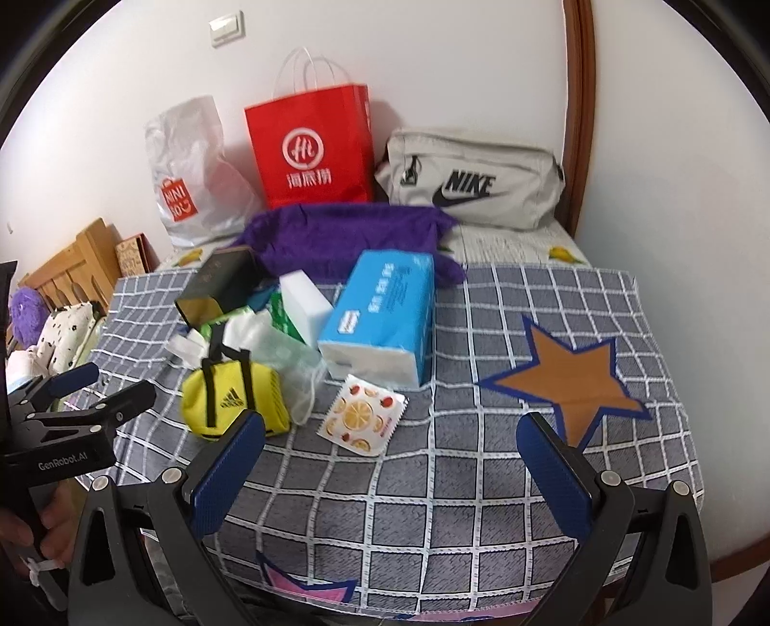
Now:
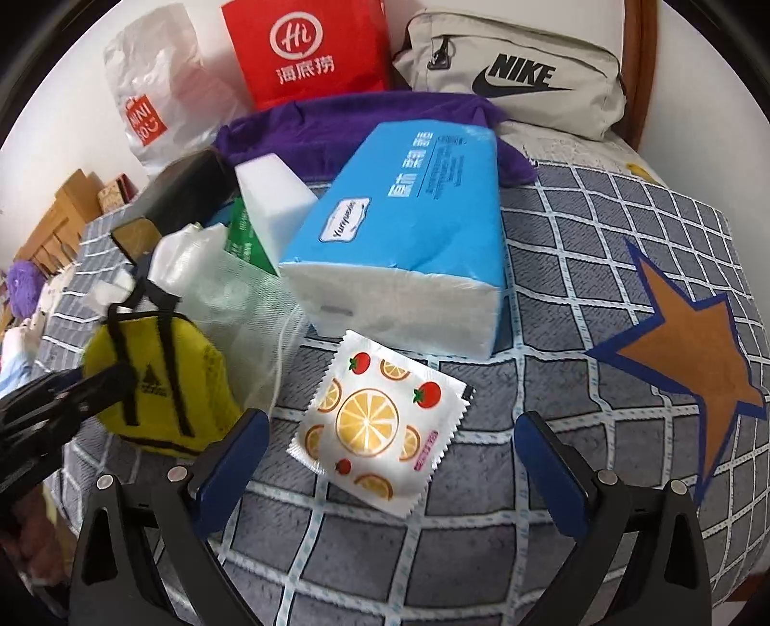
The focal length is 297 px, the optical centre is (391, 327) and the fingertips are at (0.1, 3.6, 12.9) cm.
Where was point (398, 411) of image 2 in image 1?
[372, 409]
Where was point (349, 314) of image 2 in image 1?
[349, 366]
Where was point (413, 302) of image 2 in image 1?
[379, 361]
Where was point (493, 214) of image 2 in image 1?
[416, 318]
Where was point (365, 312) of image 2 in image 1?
[357, 365]
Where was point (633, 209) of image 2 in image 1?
[535, 291]
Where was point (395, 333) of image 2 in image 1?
[371, 376]
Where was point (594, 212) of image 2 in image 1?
[500, 300]
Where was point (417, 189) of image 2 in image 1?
[382, 306]
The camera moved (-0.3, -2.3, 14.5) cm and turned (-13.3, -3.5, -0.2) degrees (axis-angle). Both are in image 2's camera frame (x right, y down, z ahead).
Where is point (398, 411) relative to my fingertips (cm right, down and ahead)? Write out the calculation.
Match in image 1: (372, 409)
Lens distortion: small
With the camera's turn undone = (372, 409) rotated by (13.3, 3.5, 0.2) degrees = (390, 338)
Disparity in y = 338 - 411 = -73 px
Pixels from centre = 338 - 327 = 11 px
Depth = (focal length * move down - pixels from centre * move ahead) / disparity = (297 * (-2.3) - 11 * 14.5) / (-73) = (-683.1 - 159.5) / (-73) = -842.6 / (-73) = 11.5 cm
Right of the camera = (x - centre x) * depth / focal length = (398 - 391) * 11.5 / 297 = 0.3 cm
Down from the camera = (y - centre y) * depth / focal length = (411 - 327) * 11.5 / 297 = 3.3 cm
Offset = (right, down, depth) - fingertips = (0.3, 3.3, 11.5) - (0.1, 3.6, 12.9) = (0.2, -0.3, -1.4) cm
Would the fingertips close on that exact spot? yes
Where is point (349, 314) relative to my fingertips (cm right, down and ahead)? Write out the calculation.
Match in image 1: (349, 366)
Lens distortion: small
With the camera's turn undone = (349, 366) rotated by (13.3, 3.5, 0.2) degrees = (368, 297)
Disparity in x = 368 - 349 = 19 px
Pixels from centre = 368 - 391 = -23 px
Depth = (focal length * move right - pixels from centre * move ahead) / disparity = (297 * (-0.3) - (-23) * 14.5) / 19 = (-89.1 - (-333.5)) / 19 = 244.4 / 19 = 12.9 cm
Right of the camera = (x - centre x) * depth / focal length = (349 - 391) * 12.9 / 297 = -1.8 cm
Down from the camera = (y - centre y) * depth / focal length = (314 - 327) * 12.9 / 297 = -0.6 cm
Offset = (right, down, depth) - fingertips = (-1.8, -0.6, 12.9) - (0.1, 3.6, 12.9) = (-1.9, -4.2, 0.0) cm
Would the fingertips close on that exact spot? no
